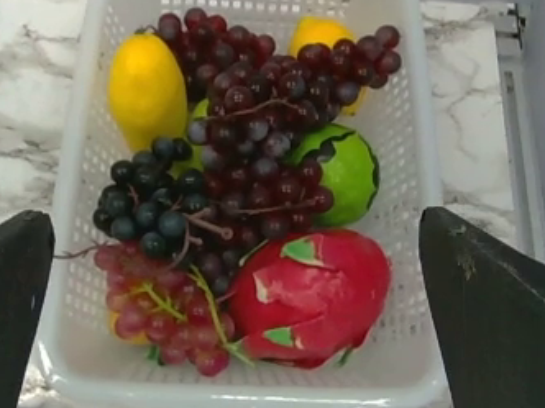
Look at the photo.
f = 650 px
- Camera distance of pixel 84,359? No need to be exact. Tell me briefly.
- The camera is separated from pixel 84,359 by 42 centimeters.
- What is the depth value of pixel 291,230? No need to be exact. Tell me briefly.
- The camera's distance to pixel 291,230 comes out to 46 centimeters.
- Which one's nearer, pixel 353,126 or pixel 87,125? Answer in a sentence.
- Between pixel 87,125 and pixel 353,126, the nearer to the camera turns out to be pixel 87,125.
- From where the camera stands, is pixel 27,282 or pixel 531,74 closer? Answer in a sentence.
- In the depth comparison of pixel 27,282 and pixel 531,74, the closer one is pixel 27,282.
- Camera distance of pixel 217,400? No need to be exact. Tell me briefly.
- The camera depth at pixel 217,400 is 40 centimeters.
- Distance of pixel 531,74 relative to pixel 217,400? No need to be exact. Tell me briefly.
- Pixel 217,400 and pixel 531,74 sit about 47 centimeters from each other.
